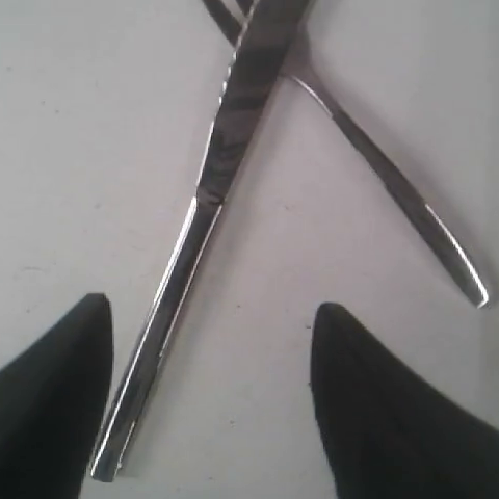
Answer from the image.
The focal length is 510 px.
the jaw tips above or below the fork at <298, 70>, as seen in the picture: below
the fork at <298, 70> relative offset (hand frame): 29 millimeters right, 60 millimeters up, 82 millimeters forward
